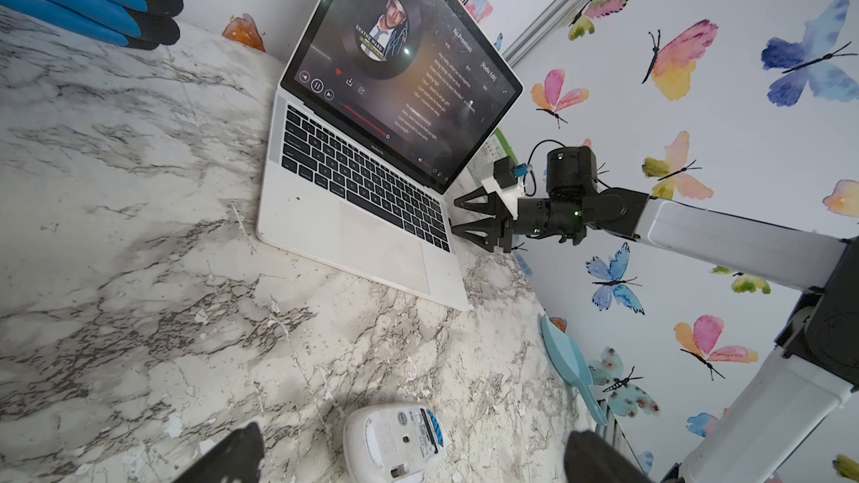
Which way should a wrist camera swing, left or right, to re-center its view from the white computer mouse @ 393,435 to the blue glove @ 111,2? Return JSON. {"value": "left"}
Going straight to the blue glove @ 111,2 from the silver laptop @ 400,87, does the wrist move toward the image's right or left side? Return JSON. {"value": "left"}
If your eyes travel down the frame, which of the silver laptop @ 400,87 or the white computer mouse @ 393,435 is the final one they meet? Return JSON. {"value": "the white computer mouse"}
